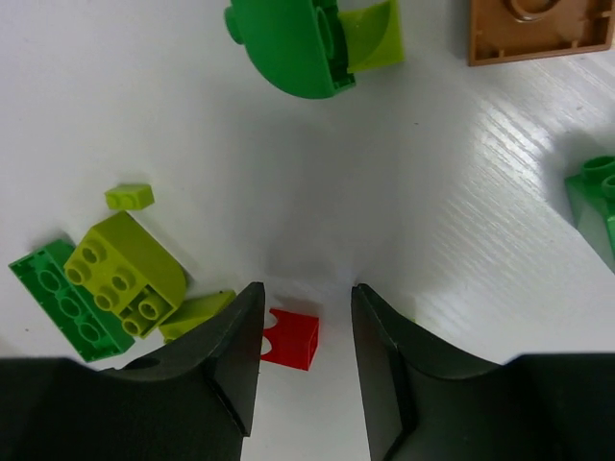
To swap the yellow-green lego seen at column 135, row 280 and the small red lego seen at column 293, row 336, which way should someone at the camera slide the small red lego seen at column 293, row 336, left or right? Answer: left
If the small red lego seen at column 293, row 336 and the green brick seen at column 92, row 330 were swept rightward together in the camera's view, which of the green brick seen at column 92, row 330 or the small red lego seen at column 293, row 336 would be at the back, liable to be bumped from behind? Answer: the green brick
If the arm jogs its gripper a bit to the left in the camera image, does that move it away from or toward the yellow-green lego seen at column 135, row 280? Answer: toward
